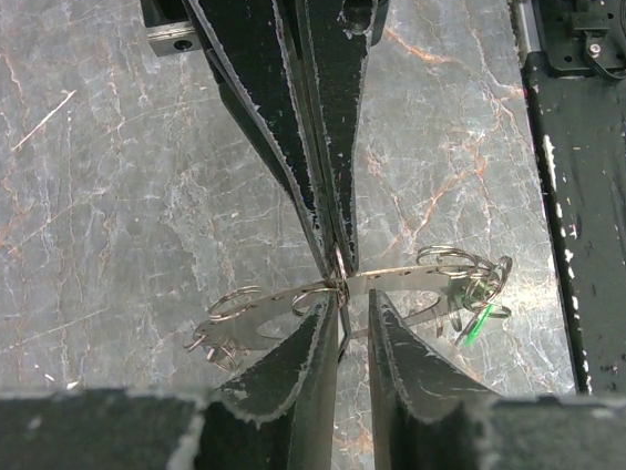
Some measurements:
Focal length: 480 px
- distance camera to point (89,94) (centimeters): 42
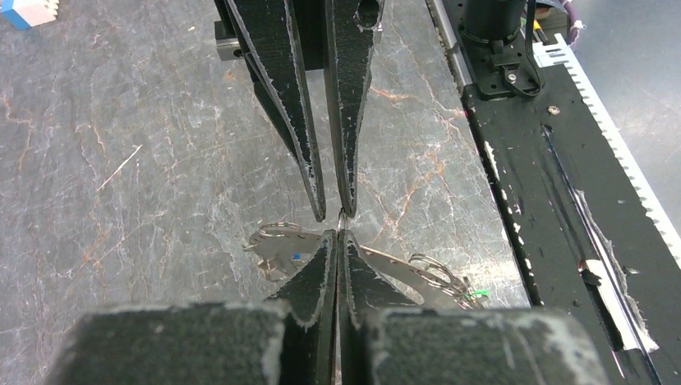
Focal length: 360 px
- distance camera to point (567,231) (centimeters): 31
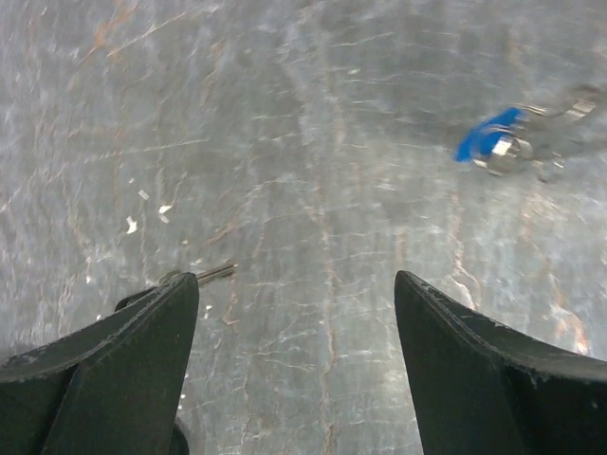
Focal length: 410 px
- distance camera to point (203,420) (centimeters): 27
